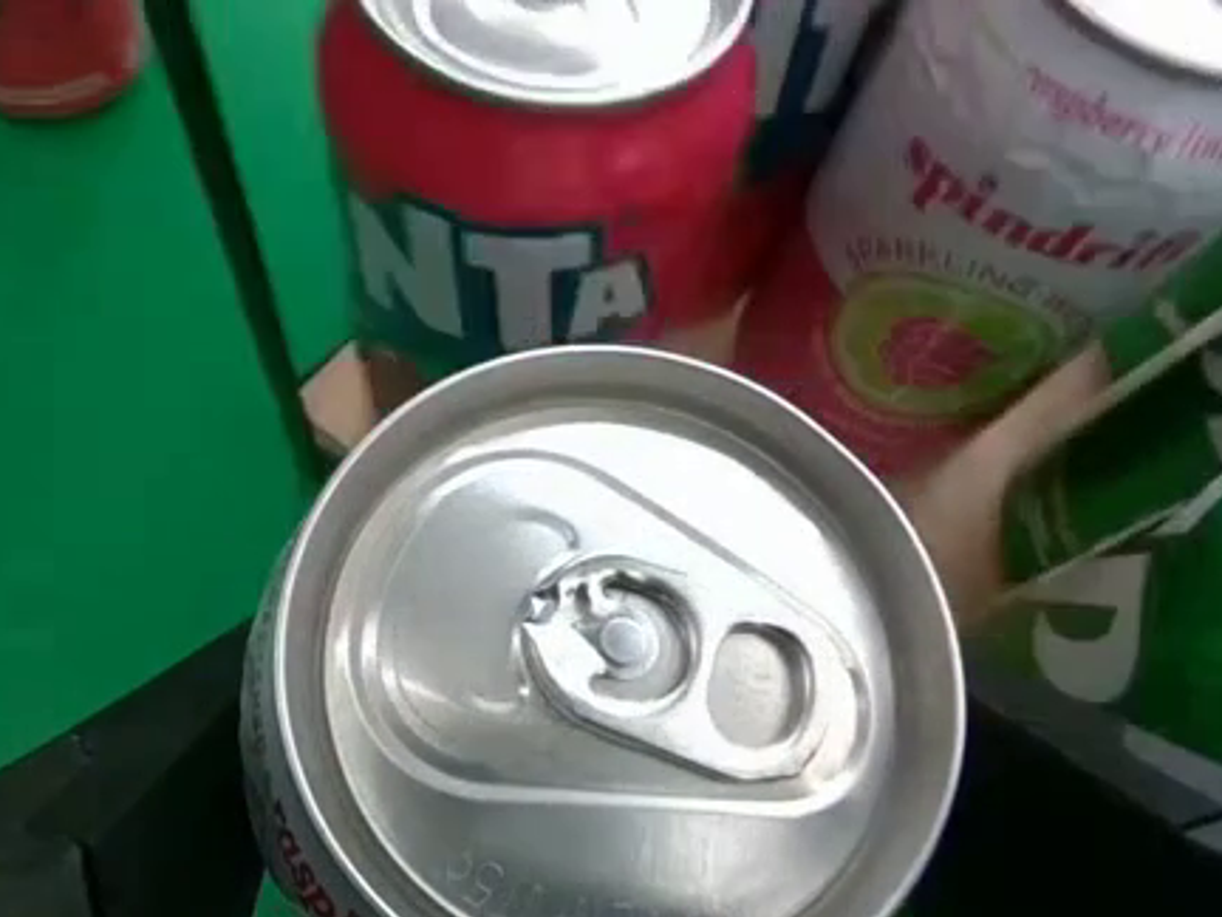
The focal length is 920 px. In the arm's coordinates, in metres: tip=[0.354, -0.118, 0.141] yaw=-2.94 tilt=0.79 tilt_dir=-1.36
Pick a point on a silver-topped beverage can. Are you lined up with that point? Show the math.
Silver-topped beverage can: pixel (609, 680)
Spot straight below the gripper: (590, 663)
Gap right in the image ≈ -0.002 m
Gap up in the image ≈ -0.011 m
Image right, in the arm's axes = (cos(yaw), sin(yaw)) = (cos(-2.94), sin(-2.94)) = (-0.980, -0.200)
Image up, in the arm's axes = (-sin(yaw), cos(yaw)) = (0.200, -0.980)
Move = gap right × image right + gap up × image up = -0.002 × (-0.980, -0.200) + (-0.011) × (0.200, -0.980) = (0.000, 0.011) m
Target = tip + move = (0.354, -0.118) + (0.000, 0.011) = (0.354, -0.107) m
Distance to move = √(0.000² + 0.011²) = 0.011 m
Lined up (within 0.02 m)? 0.011 < 0.02, so yes
